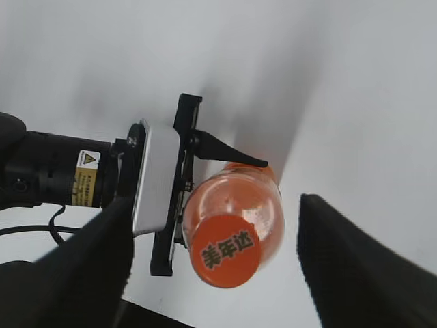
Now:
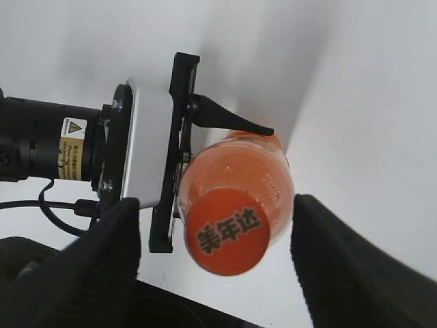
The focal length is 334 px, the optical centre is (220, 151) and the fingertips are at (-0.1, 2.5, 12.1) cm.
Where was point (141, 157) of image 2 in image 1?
[150, 187]
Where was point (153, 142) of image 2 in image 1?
[161, 173]
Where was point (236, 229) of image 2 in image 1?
[233, 248]
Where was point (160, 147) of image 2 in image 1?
[167, 178]
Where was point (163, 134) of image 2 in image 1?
[170, 167]
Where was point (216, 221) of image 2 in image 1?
[217, 241]
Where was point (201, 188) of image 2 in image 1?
[203, 214]
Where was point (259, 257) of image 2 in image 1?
[251, 272]
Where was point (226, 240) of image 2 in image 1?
[225, 257]
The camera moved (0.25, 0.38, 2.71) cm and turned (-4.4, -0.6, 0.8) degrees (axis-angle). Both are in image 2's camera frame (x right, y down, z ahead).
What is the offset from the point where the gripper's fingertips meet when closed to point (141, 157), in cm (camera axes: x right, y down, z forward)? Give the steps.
In image 1: (150, 187)
Lens distortion: small, but the shift is too small to rely on once the turn is undone
Estimated depth: about 18.5 cm
Right of the camera = (x - centre x) * depth / focal length = (141 - 220) * 18.5 / 334 = -4.4 cm
Down from the camera = (y - centre y) * depth / focal length = (157 - 151) * 18.5 / 334 = 0.3 cm
From the fingertips = (right, down, depth) - fingertips = (-4.4, 0.3, 18.5) - (-0.1, 2.5, 12.1) = (-4.3, -2.2, 6.4) cm
Would the fingertips close on that exact spot? no
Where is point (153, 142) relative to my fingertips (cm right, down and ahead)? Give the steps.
In image 1: (161, 173)
Lens distortion: small
Without the rotation = (161, 173) rotated by (4.4, 0.6, -0.8) degrees = (165, 148)
Disparity in x = 165 - 153 = 12 px
Pixels from centre = 165 - 220 = -55 px
Depth = (focal length * move right - pixels from centre * move ahead) / disparity = (334 * 0.25 - (-55) * 2.71) / 12 = (83.5 - (-149.05)) / 12 = 232.55 / 12 = 19.4 cm
Right of the camera = (x - centre x) * depth / focal length = (153 - 220) * 19.4 / 334 = -3.9 cm
Down from the camera = (y - centre y) * depth / focal length = (142 - 151) * 19.4 / 334 = -0.5 cm
From the fingertips = (right, down, depth) - fingertips = (-3.9, -0.5, 19.4) - (-0.1, 2.5, 12.1) = (-3.8, -3.0, 7.3) cm
Would the fingertips close on that exact spot? no
